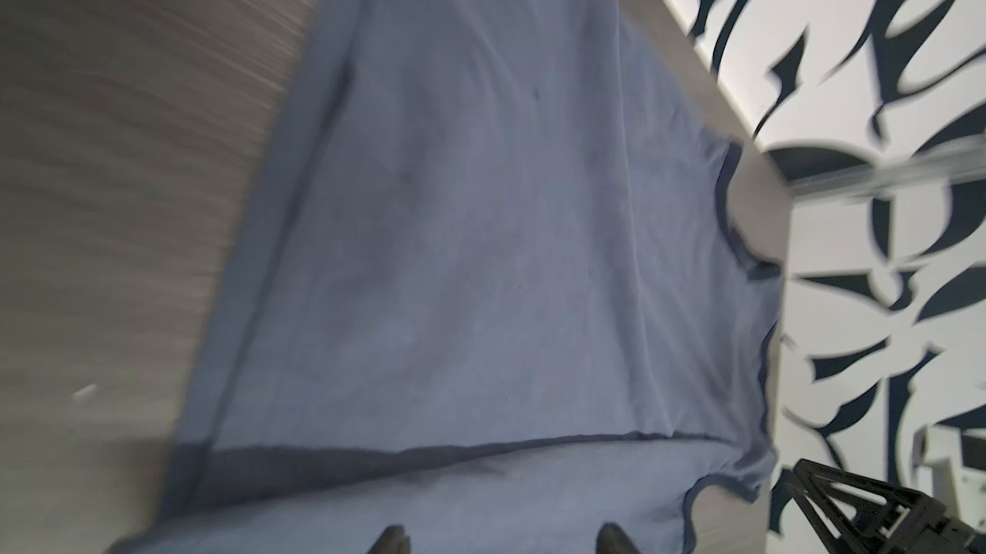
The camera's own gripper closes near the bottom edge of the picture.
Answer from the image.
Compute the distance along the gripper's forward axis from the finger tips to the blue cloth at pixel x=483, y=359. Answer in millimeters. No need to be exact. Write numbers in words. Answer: One hundred fifty-six millimetres.
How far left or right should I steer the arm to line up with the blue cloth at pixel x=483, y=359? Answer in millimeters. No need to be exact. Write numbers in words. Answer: Left by six millimetres.
